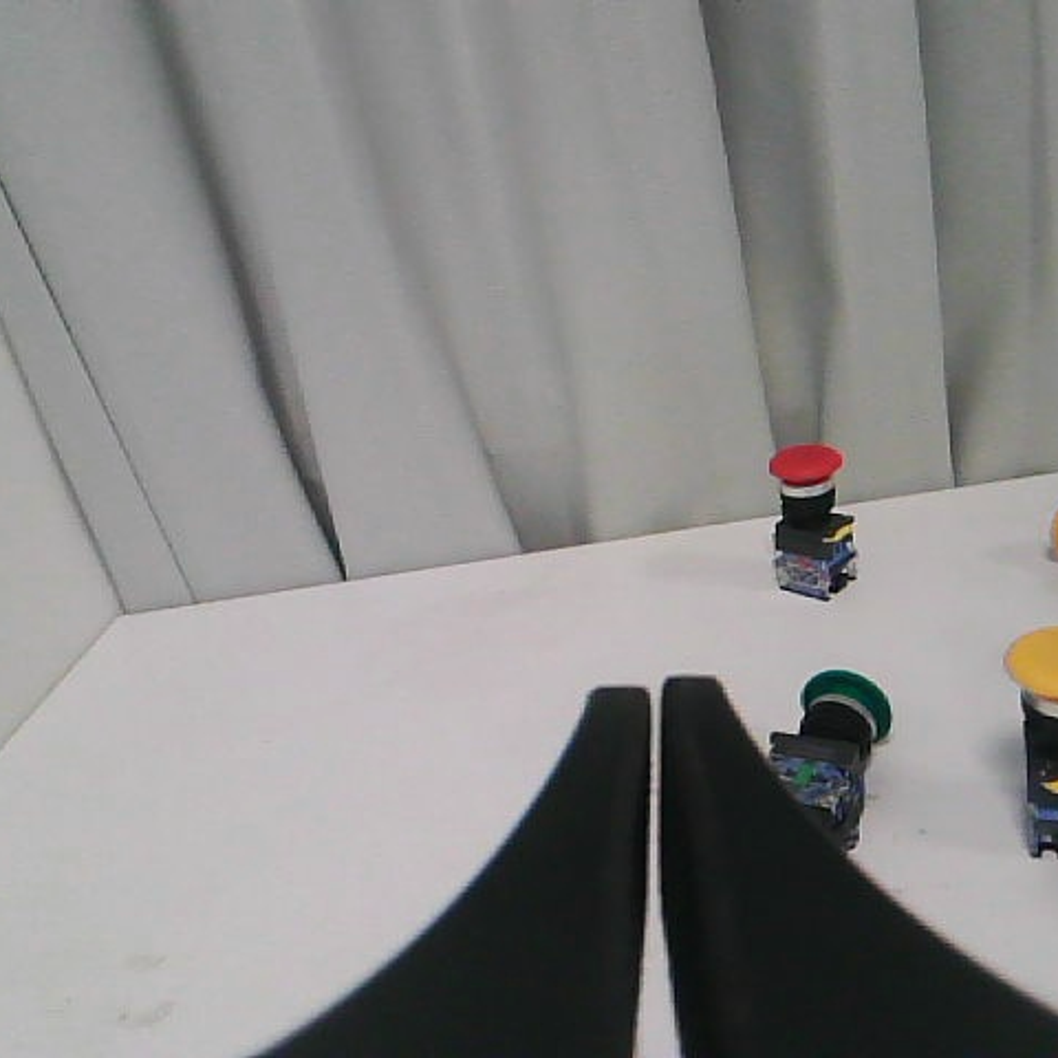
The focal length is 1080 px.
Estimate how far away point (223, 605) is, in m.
0.68
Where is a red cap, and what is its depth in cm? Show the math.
Position in the image: (801, 463)
Edges: (770, 465), (843, 465)
Size in the image = 843 - 770 = 73 px
Physical size ≈ 3.7 cm
Distance from the camera = focal length × physical size / size in the image = 1080 × 3.7 / 73 = 54.7 cm
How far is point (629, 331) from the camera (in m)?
0.62
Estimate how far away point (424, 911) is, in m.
0.41
